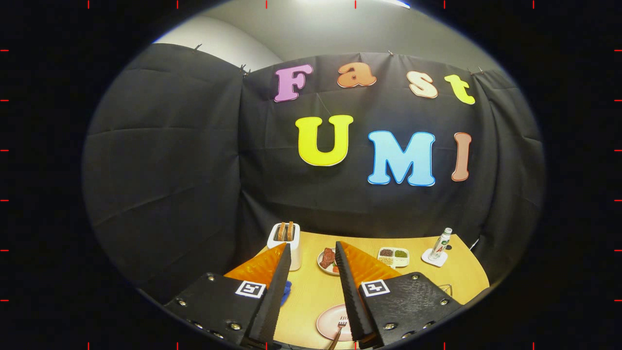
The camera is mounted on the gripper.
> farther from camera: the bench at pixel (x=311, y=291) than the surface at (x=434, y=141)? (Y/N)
N.
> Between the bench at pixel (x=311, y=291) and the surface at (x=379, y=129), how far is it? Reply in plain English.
The vector from the surface at (x=379, y=129) to the bench at pixel (x=311, y=291) has a length of 88.4 cm.
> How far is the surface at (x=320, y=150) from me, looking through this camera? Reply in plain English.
The distance from the camera to the surface at (x=320, y=150) is 81.8 cm.
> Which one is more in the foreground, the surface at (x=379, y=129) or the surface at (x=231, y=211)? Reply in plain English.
Looking at the surface at (x=379, y=129) and the surface at (x=231, y=211), what sits nearer the lens is the surface at (x=379, y=129).
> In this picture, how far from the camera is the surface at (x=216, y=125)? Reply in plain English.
The surface at (x=216, y=125) sits 69.3 cm from the camera.
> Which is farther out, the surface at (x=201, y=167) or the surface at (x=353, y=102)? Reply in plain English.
Of the two, the surface at (x=201, y=167) and the surface at (x=353, y=102), the farther is the surface at (x=353, y=102).
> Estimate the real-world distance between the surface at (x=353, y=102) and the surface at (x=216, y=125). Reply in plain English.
The segment joining the surface at (x=353, y=102) and the surface at (x=216, y=125) has a length of 75.8 cm.
